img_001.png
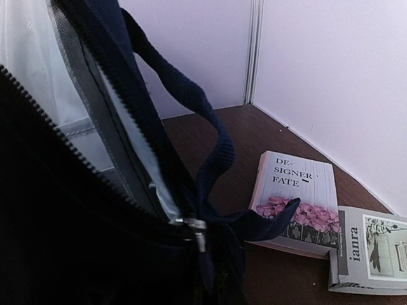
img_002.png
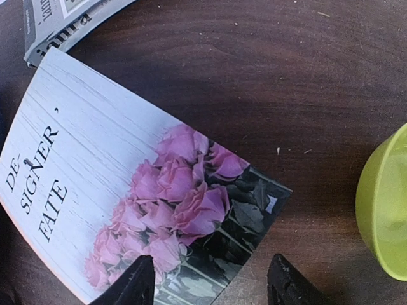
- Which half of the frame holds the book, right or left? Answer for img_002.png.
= left
